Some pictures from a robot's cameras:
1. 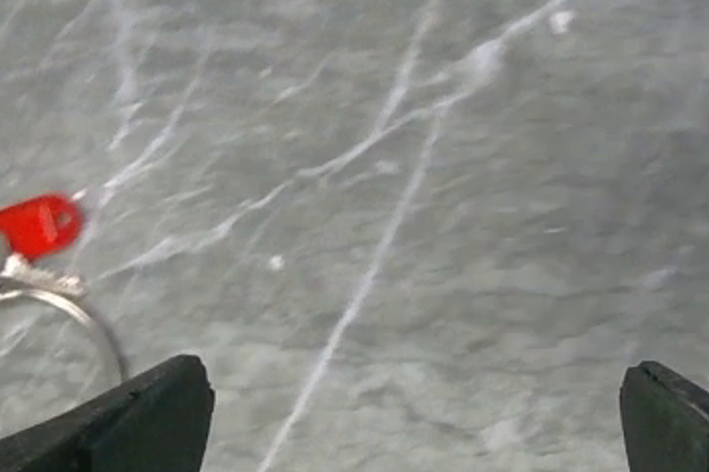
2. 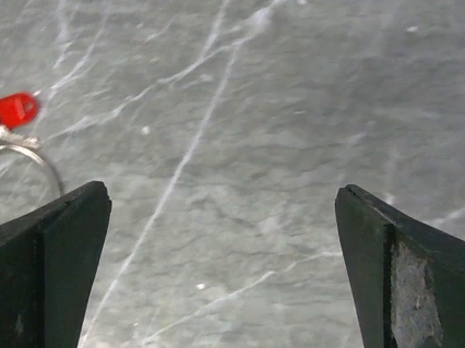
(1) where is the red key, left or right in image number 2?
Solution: left
